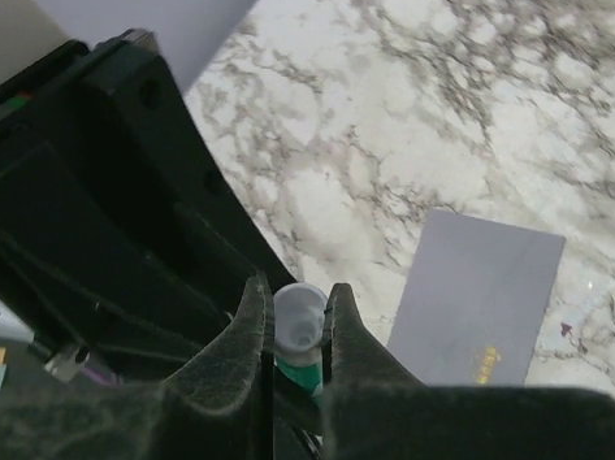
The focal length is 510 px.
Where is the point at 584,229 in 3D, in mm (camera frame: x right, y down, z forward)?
(203, 0, 362)

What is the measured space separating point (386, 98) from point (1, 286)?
1.326 ft

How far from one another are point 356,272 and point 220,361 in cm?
37.4

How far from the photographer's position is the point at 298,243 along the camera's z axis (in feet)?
1.653

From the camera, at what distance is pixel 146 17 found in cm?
62.8

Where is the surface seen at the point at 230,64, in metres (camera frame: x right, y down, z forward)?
(-0.095, -0.205, 0.634)

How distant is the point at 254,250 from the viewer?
0.163 meters

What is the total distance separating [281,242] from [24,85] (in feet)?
1.273

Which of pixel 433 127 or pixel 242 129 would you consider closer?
pixel 433 127

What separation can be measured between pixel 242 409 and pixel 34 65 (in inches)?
4.64

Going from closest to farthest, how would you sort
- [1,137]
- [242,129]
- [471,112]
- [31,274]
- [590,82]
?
1. [1,137]
2. [31,274]
3. [590,82]
4. [471,112]
5. [242,129]

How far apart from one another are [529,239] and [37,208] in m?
0.349

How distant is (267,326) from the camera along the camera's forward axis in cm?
10.8

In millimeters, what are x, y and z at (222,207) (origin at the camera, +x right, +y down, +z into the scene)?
(-26, -7, 159)

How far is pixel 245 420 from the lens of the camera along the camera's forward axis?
6.2cm

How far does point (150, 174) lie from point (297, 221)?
366 mm

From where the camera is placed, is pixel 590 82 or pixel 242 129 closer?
pixel 590 82

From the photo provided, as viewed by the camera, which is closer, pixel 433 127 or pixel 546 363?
pixel 546 363

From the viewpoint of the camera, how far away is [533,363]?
359 millimetres

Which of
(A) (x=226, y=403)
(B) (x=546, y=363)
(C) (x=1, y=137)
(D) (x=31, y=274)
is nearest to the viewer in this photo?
(A) (x=226, y=403)

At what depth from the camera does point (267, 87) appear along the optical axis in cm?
58.7

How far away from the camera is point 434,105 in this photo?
1.502 ft

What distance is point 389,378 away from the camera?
0.079 metres
